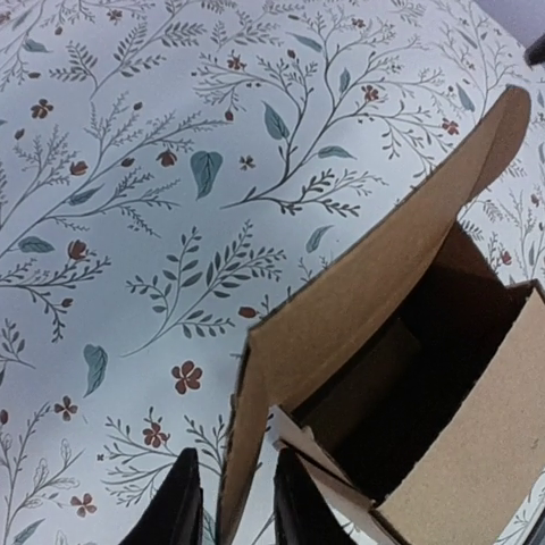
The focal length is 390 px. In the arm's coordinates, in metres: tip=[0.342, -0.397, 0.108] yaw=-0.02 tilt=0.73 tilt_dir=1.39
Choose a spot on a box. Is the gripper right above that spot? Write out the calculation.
Box: pixel (463, 414)
Where the gripper would land: (209, 422)
Offset right in the image ~ 0.075 m
Offset up in the image ~ 0.008 m
Image right, in the arm's axes = (cos(yaw), sin(yaw)) = (cos(-0.02), sin(-0.02)) = (1.000, -0.020)
Image up, in the arm's axes = (-sin(yaw), cos(yaw)) = (0.020, 1.000)
Move = offset right * image right + offset up * image up = 0.075 * (1.000, -0.020) + 0.008 * (0.020, 1.000) = (0.075, 0.007) m
New position = tip + move = (0.342, -0.397) + (0.075, 0.007) = (0.417, -0.390) m
Length of the move = sqrt(0.075**2 + 0.007**2) = 0.075 m
Lined up (within 0.02 m)? 0.075 >= 0.02, so no
